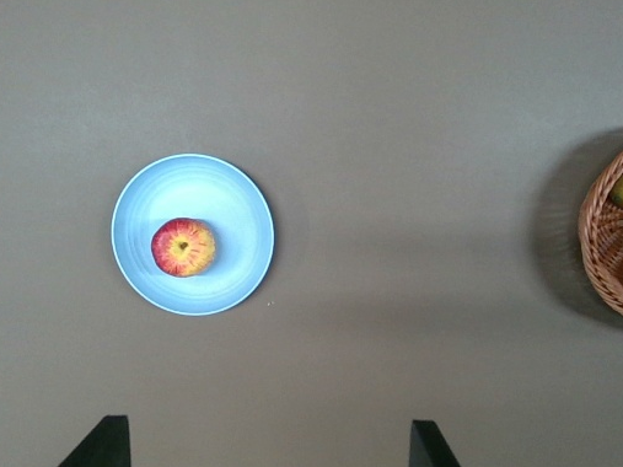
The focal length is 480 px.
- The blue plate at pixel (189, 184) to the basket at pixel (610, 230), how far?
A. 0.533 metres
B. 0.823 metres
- A
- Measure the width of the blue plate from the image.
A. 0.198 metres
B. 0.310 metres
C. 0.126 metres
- A
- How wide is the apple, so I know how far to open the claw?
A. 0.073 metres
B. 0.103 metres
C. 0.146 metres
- A
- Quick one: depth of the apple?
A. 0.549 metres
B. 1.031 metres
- A
